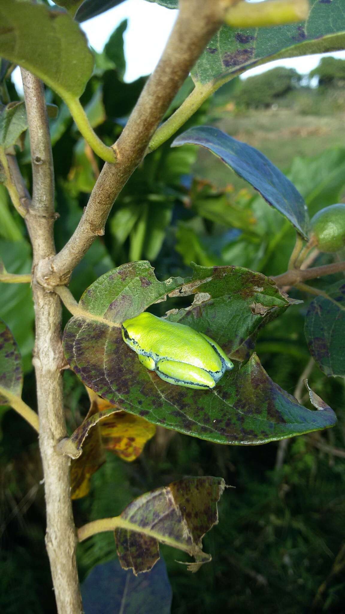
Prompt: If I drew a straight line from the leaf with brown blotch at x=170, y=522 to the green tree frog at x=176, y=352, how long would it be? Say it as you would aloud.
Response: five centimetres

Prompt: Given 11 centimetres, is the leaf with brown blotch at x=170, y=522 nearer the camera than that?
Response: no

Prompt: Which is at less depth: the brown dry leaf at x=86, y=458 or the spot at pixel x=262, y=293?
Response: the spot at pixel x=262, y=293

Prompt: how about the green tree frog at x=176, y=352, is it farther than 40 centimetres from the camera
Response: no

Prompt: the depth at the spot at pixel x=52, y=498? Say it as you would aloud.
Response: fifteen centimetres

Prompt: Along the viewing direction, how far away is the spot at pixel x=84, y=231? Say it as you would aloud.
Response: thirteen centimetres

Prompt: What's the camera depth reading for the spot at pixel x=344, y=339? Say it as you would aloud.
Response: eighteen centimetres

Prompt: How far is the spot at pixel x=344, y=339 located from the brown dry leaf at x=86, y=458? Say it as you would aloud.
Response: nine centimetres

